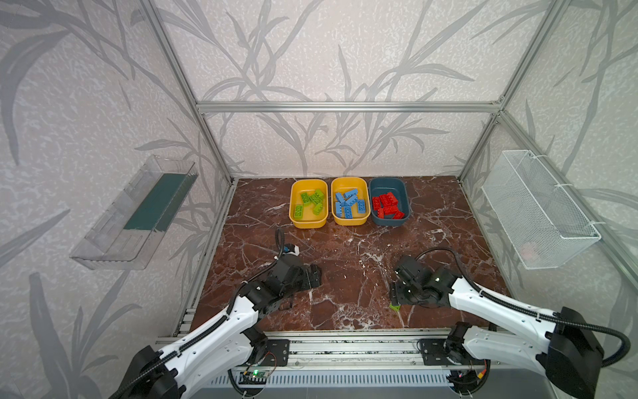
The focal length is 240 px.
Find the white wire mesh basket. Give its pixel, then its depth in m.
(539, 222), 0.658 m
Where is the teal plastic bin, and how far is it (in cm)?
(401, 193), 113.7 cm
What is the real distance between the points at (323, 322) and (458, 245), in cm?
61.2
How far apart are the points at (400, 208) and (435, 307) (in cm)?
42.1
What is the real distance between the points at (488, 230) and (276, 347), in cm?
97.4
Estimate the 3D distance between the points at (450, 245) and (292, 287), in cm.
67.1
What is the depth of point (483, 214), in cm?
111.8
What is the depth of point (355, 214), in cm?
109.1
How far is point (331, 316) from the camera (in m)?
0.822
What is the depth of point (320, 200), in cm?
111.4
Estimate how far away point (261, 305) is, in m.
0.556
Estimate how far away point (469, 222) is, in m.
1.069
